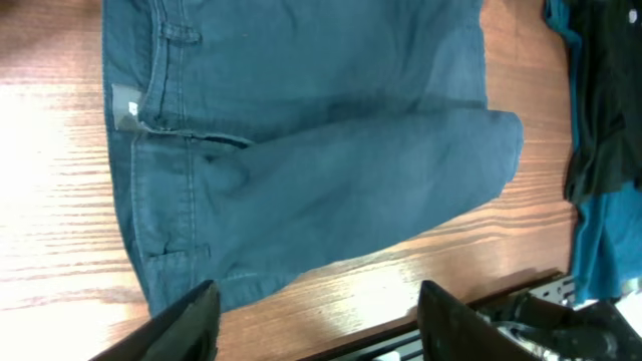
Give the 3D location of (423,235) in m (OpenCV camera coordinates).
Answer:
(0.133, 0.070, 0.423)

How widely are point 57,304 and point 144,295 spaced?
71 millimetres

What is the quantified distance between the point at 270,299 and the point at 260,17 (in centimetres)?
29.0

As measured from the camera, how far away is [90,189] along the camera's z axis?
0.27m

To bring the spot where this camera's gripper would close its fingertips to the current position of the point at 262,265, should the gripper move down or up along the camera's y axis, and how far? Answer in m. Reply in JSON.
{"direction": "down", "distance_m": 0.044}

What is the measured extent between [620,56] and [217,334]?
0.80m

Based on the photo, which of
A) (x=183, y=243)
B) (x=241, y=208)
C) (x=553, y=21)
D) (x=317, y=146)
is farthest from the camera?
(x=553, y=21)

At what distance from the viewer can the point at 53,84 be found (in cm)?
26.1

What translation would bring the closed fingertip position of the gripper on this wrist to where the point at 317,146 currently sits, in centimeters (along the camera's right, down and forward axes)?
(-0.3, -6.7, 21.5)

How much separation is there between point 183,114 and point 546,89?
563 mm

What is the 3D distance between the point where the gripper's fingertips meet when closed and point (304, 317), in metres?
0.28

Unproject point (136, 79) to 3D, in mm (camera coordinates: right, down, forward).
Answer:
(-158, -87, 276)

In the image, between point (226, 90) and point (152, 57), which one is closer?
point (152, 57)

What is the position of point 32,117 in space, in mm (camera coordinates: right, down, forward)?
(-228, -50, 255)

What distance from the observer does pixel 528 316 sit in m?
0.43

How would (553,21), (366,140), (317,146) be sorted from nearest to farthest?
(317,146) < (366,140) < (553,21)

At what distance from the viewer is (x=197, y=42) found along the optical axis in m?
0.30

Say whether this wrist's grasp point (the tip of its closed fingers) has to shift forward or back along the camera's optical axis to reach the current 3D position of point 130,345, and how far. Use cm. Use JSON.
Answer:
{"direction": "back", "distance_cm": 3.6}

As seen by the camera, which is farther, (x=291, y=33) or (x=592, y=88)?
(x=592, y=88)

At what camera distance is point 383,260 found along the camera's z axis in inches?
15.60

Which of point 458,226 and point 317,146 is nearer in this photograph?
point 317,146

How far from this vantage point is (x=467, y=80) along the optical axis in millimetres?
458

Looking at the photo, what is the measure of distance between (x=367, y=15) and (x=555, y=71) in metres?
0.38

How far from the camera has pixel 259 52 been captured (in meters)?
0.33

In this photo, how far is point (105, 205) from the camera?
10.84 inches

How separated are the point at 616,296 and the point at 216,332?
2.435 ft

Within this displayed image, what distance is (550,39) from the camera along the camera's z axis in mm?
542
